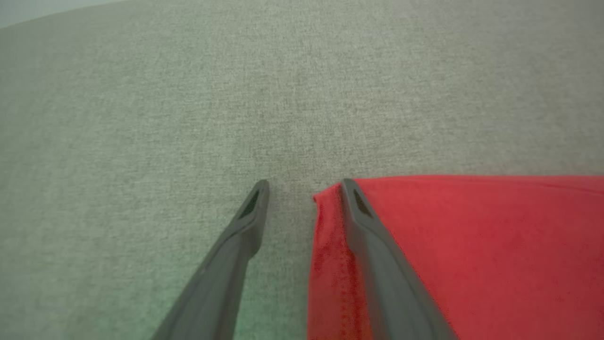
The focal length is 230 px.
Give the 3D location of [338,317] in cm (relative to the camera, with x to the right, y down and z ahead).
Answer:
(1.3, 5.2, 8.4)

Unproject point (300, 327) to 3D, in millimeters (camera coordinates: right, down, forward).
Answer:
(-1, 55, 83)

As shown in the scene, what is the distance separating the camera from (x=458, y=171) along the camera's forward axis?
0.325 feet

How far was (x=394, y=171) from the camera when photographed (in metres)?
0.100

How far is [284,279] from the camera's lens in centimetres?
8.8

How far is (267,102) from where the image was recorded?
114 millimetres

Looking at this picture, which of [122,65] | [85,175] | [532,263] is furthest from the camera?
[122,65]

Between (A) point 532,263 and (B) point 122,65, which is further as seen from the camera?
(B) point 122,65

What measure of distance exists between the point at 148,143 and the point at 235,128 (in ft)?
0.145

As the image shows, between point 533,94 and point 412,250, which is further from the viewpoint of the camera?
point 533,94

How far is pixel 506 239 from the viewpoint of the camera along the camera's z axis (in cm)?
8.9

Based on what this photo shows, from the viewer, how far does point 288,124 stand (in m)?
0.109

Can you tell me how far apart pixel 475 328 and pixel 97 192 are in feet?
0.553

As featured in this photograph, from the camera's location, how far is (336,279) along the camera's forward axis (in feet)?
0.292

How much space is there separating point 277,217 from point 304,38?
10.3 cm

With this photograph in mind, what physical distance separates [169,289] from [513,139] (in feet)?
0.546

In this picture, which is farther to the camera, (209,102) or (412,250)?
(209,102)

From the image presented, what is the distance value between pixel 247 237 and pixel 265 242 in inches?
0.66

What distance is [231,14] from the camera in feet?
0.464

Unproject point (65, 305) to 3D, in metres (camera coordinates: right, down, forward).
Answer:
(-0.100, 0.054, 0.089)

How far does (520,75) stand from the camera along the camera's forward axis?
4.59 inches

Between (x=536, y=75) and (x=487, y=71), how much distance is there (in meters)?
0.029

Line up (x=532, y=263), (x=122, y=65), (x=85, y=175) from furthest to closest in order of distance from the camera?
(x=122, y=65), (x=85, y=175), (x=532, y=263)
